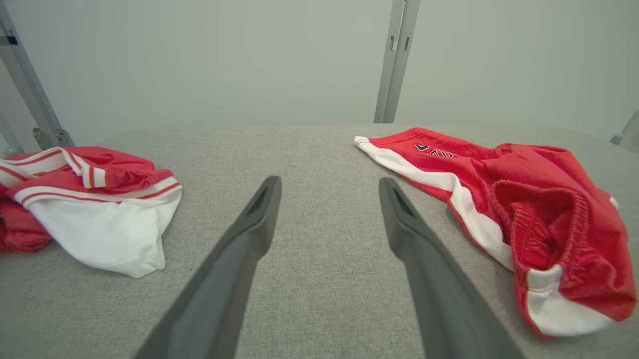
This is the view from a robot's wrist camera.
**Question:** quick q: the spot at 67,211 under 48 cm from the cam?
**Answer:** yes

**Question:** What is the Euclidean distance between the spot at 495,191 and the spot at 489,43? Answer in a sentence.
**Answer:** It comes to 70.8 cm.

**Question:** Less than 30 cm from the camera: is that where the spot at 291,273 is?
**Answer:** yes

**Question:** For the spot at 533,121 and the spot at 495,191, whose distance to the camera is larger? Answer in a sentence.
**Answer:** I think the spot at 533,121.

**Question:** How far away does the spot at 344,78 sit from the point where this was shot? Tell me briefly.
**Answer:** Close to 71.8 cm.

**Question:** I'm checking: the spot at 566,81 further than 150 cm from the camera?
**Answer:** no

**Question:** Give me the range from the camera to the spot at 489,43. Tell me briefly.
**Answer:** Approximately 70.4 cm.

